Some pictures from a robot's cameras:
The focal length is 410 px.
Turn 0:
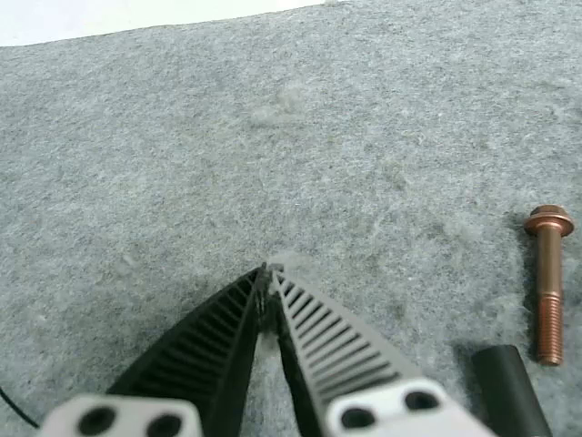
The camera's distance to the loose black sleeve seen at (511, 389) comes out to 14.7 centimetres.
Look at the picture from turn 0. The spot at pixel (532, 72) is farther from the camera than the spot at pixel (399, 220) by 5.6 centimetres.
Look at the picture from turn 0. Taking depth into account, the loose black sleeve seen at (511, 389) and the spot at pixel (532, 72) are 21.8 centimetres apart.
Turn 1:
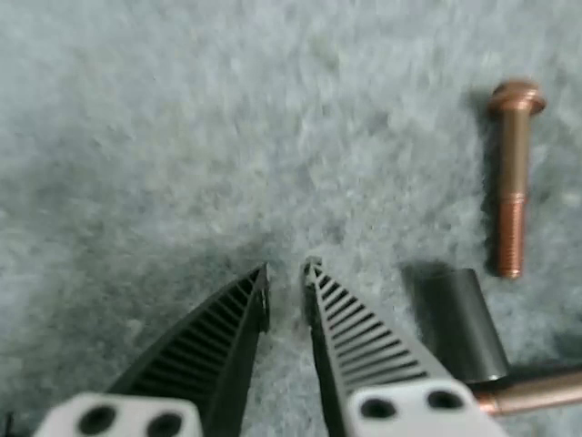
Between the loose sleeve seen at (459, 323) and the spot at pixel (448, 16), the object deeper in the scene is the spot at pixel (448, 16).
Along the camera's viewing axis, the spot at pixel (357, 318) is 10.1 centimetres out.
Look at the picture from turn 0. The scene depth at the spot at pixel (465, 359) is 16.9 centimetres.
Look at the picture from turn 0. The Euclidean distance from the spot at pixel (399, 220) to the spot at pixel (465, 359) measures 7.6 centimetres.
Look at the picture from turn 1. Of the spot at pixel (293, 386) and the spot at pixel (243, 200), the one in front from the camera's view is the spot at pixel (293, 386).
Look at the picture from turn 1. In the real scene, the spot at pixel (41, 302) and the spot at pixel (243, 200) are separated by 8.9 centimetres, point to point.
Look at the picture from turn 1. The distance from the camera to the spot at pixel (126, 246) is 16.6 centimetres.
